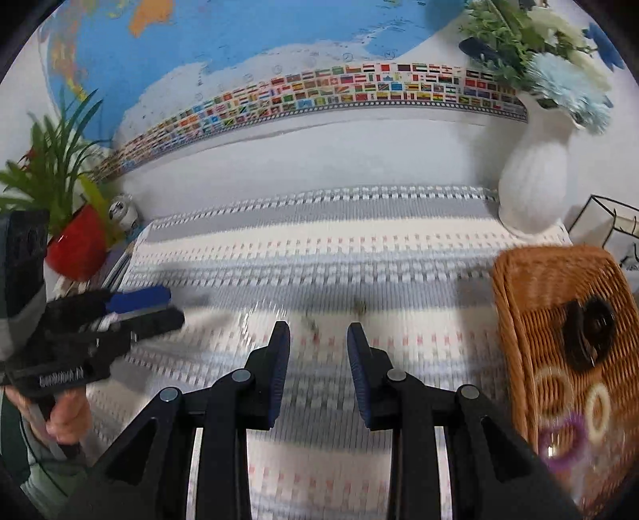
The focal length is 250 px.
farther from lens, pixel <367, 334> or pixel <316, 136>: pixel <316, 136>
depth of pixel <435, 347>: 19 centimetres
pixel <143, 123> z-depth: 29 centimetres
range pixel <397, 296> to pixel <143, 123>: 47 centimetres
